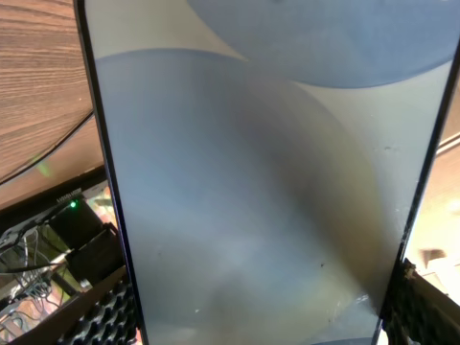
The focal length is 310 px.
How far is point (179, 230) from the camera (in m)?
0.08
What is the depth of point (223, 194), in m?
0.08
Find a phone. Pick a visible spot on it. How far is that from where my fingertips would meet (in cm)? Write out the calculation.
Where the fingertips would meet: at (245, 283), depth ≈ 9.5 cm
Phone: at (272, 100), depth ≈ 6.6 cm
Forward = object depth - fingertip depth = 6.6 - 9.5 = -2.9 cm
Right of the fingertips ≈ 0.6 cm
Down from the fingertips ≈ -4.9 cm
Distance = √(forward² + right² + down²) = √((-2.9)² + 0.6² + (-4.9)²) = 5.7 cm
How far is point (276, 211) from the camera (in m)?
0.08
